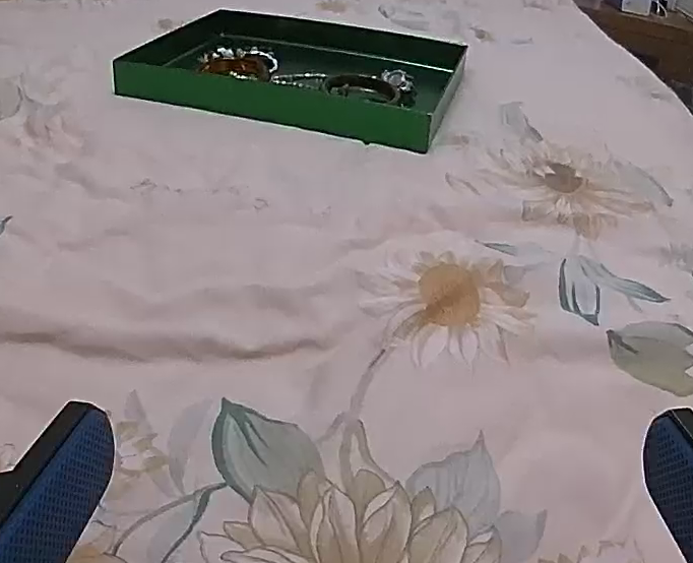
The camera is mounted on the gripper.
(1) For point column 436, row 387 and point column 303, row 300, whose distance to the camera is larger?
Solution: point column 303, row 300
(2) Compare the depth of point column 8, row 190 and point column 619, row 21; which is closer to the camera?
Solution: point column 8, row 190
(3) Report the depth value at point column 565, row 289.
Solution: 349 millimetres
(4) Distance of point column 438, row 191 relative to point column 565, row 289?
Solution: 128 millimetres
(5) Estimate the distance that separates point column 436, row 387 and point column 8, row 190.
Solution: 319 millimetres
